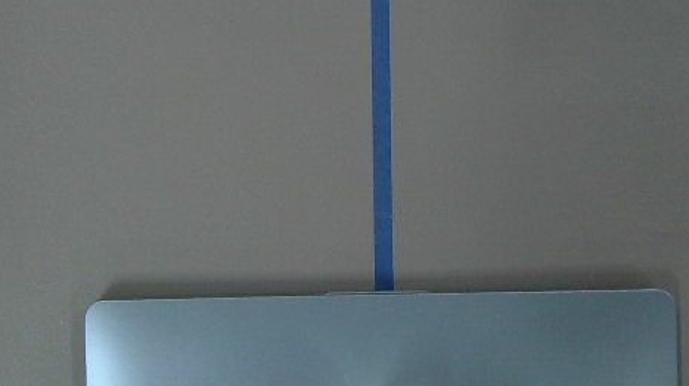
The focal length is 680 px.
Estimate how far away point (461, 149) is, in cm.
36.6
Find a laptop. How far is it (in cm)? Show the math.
Pixel: (381, 366)
Edge pixels: (84, 367), (677, 367)
Apparent size = 677 - 84 = 593 px
True size ≈ 30.6 cm
Distance from the camera = focal length * true size / apparent size = 680 * 30.6 / 593 = 35.1 cm
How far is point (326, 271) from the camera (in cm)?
36.6
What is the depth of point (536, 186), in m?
0.36
